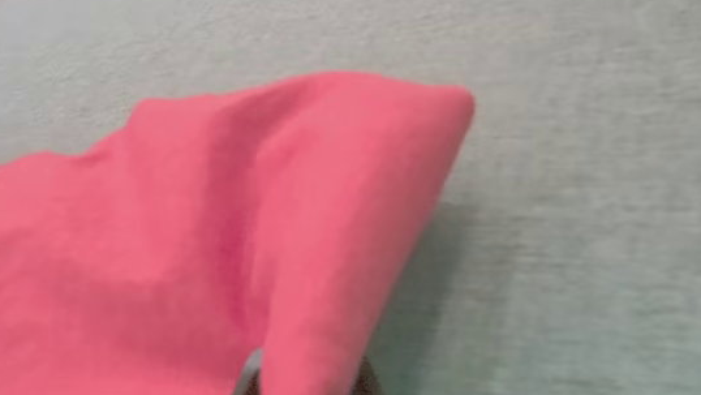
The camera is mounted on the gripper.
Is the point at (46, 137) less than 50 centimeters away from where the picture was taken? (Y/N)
Y

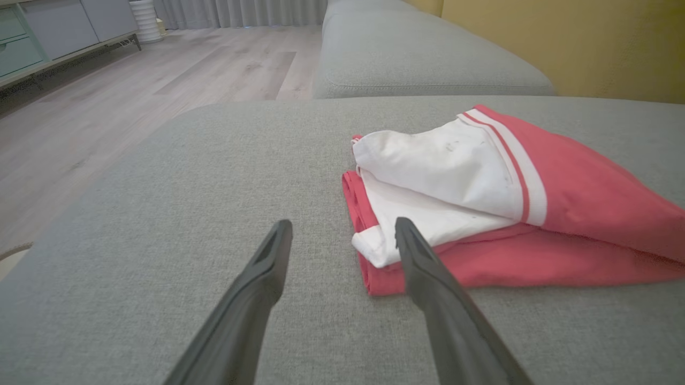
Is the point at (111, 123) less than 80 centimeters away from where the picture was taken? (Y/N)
N

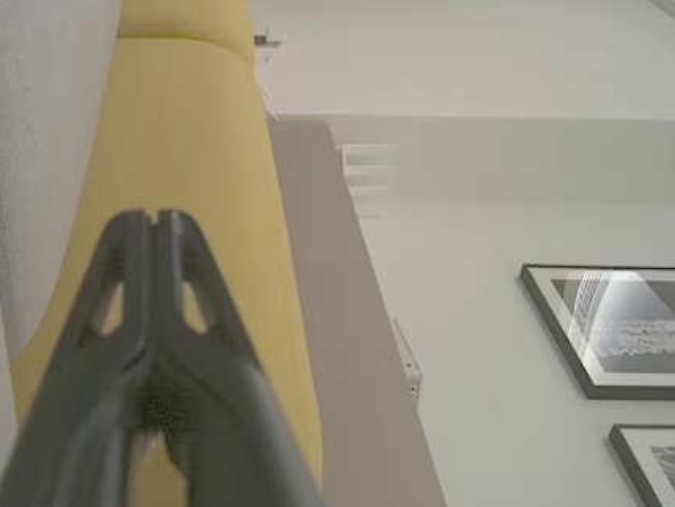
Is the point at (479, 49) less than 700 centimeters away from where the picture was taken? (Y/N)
Y

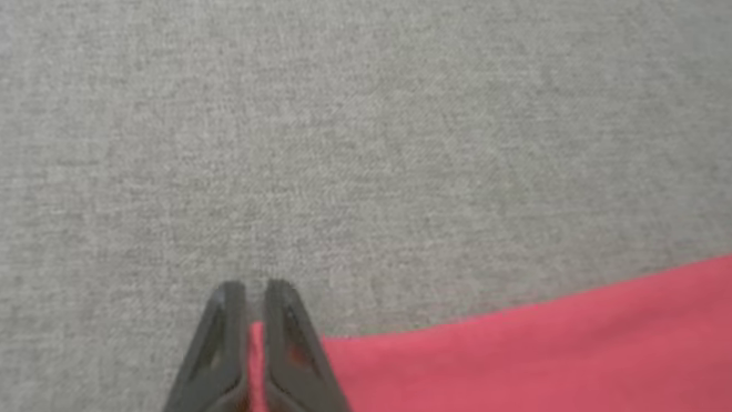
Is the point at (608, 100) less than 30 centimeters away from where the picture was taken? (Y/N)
Y

